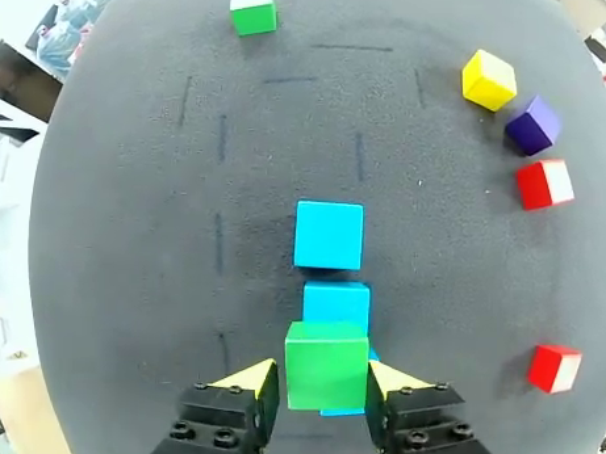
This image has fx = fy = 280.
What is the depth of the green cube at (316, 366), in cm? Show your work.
True size ≈ 2.9 cm
Opposite edges: (285, 366), (367, 366)
Size in pixels = 367 − 285 = 82 px
Depth = focal length × true size / size in pixels = 280 × 2.9 / 82 = 9.9 cm
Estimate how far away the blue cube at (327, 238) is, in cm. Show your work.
True size ≈ 3.0 cm
Opposite edges: (326, 268), (330, 203)
Size in pixels = √((330 − 326)² + (268 − 203)²) = 65 px
Depth = focal length × true size / size in pixels = 280 × 3.0 / 65 = 12.9 cm
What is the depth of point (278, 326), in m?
0.153
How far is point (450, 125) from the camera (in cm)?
15.6
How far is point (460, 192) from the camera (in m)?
0.155
